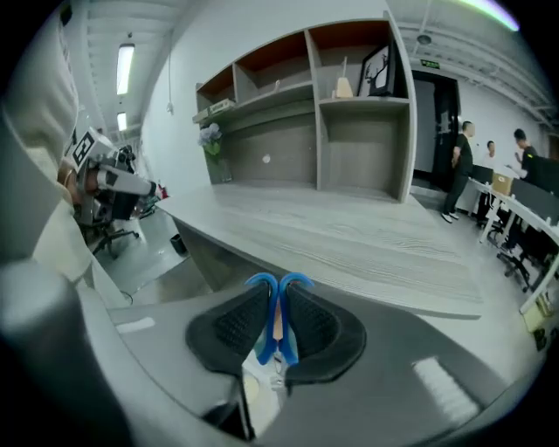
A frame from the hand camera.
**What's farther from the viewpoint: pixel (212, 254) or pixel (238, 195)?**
pixel (212, 254)

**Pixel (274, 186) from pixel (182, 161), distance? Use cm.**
146.5

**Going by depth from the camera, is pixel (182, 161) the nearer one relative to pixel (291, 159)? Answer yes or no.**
no

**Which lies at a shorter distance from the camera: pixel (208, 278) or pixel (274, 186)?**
pixel (274, 186)

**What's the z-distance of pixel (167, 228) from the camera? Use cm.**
121.8

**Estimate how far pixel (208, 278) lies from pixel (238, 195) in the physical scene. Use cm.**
67.1

